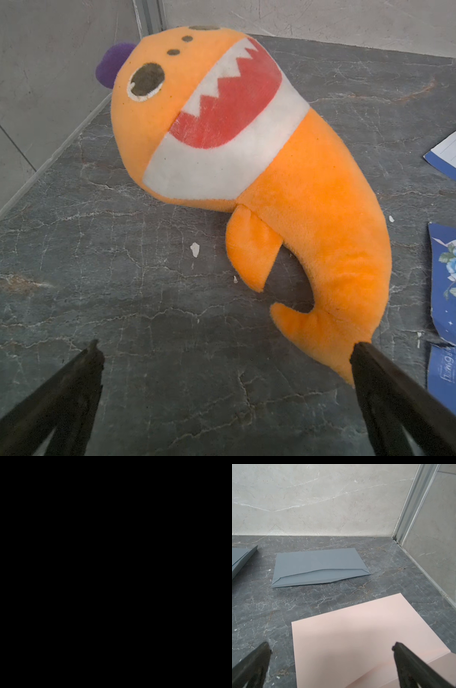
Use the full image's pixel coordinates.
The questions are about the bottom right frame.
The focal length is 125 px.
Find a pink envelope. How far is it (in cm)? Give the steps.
Position in the image: (365, 628)
Edges: (293, 644), (440, 639)
Size in the image = √((440 − 293)² + (644 − 639)²) = 147 px
Actual size ≈ 22.6 cm
Depth = focal length × actual size ÷ size in the image = 125 × 22.6 ÷ 147 = 19.2 cm
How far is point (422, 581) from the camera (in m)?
0.293
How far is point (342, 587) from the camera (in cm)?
26.1
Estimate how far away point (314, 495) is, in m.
0.374
